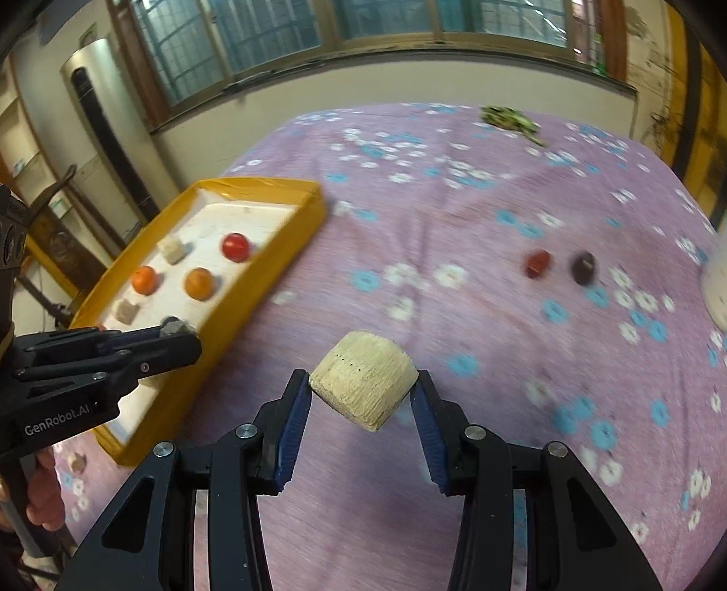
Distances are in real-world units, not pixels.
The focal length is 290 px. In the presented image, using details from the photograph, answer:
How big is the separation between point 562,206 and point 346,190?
0.252 m

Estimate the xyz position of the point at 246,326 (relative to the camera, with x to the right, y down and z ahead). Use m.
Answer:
(-0.097, 0.026, 0.225)

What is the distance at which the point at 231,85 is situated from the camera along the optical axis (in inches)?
41.36

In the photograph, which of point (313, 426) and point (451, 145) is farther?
point (451, 145)

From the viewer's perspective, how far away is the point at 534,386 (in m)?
0.152

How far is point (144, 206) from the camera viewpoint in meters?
1.372

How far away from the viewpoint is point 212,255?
0.968ft

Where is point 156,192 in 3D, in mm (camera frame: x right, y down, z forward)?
(-1339, -681, 1421)

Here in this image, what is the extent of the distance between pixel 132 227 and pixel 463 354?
2218 millimetres

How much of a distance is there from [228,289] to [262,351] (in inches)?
2.14

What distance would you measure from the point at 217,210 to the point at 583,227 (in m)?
0.455

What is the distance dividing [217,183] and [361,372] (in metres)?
0.364

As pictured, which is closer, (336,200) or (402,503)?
(402,503)

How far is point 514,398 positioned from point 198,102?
2.002 meters

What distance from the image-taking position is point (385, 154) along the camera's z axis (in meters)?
0.375

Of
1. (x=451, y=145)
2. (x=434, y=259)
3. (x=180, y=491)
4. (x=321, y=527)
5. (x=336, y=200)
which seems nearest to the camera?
(x=180, y=491)

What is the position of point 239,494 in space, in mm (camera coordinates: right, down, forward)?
(-28, 45, 49)

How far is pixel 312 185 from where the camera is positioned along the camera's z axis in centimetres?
27.8

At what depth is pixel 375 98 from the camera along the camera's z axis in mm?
1042

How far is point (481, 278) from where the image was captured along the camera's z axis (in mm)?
210

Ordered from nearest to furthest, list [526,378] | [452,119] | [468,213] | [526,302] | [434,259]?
[526,378] < [526,302] < [434,259] < [468,213] < [452,119]

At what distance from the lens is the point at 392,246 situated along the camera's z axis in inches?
9.81

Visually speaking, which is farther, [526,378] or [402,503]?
[526,378]
